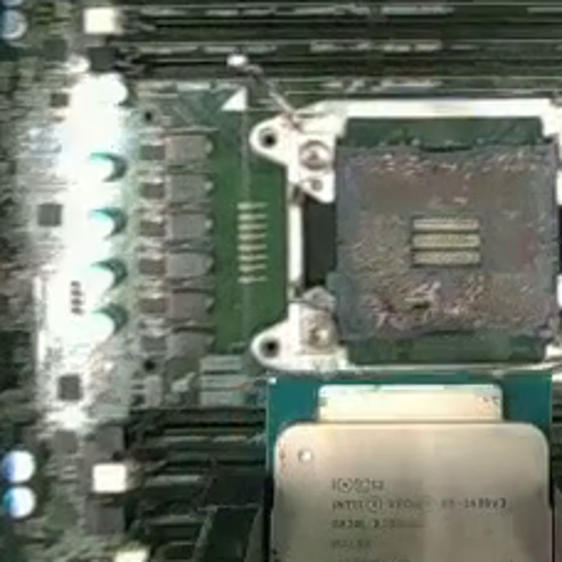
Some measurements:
Query: A helper must lay a rope straight from the camera to one object. Which requires the longest rope, the cpu or the dark square socket?
Result: the dark square socket
Query: Scanning the photo from top to bottom, which of the dark square socket or the cpu would you reach first?
Result: the dark square socket
Query: Is the pixel column number of the cpu higher than that of the image's centre column?
Result: yes
Query: If the image were displayed upside down on a monitor, which of the dark square socket or the cpu would a viewer see further up the screen?
Result: the cpu
Query: Drag the cpu horizontally toward the nearest side edge of the frame. Which of its sides is at the back, right or left?
Result: left
